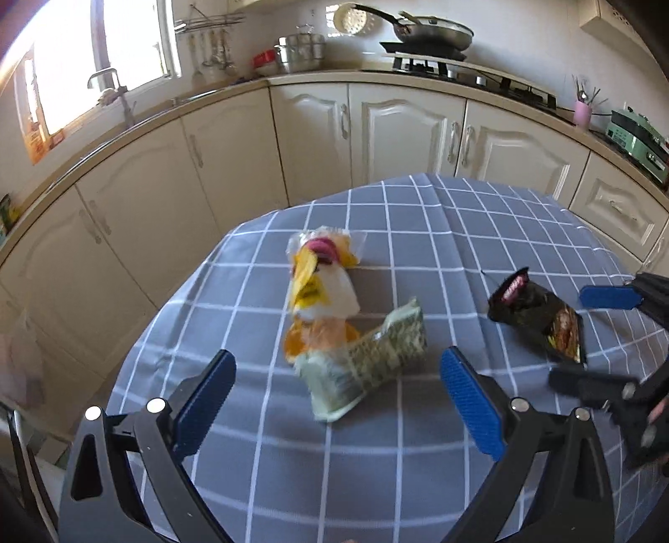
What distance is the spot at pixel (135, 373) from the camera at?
I'd say 0.128 m.
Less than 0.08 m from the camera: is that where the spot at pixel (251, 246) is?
no
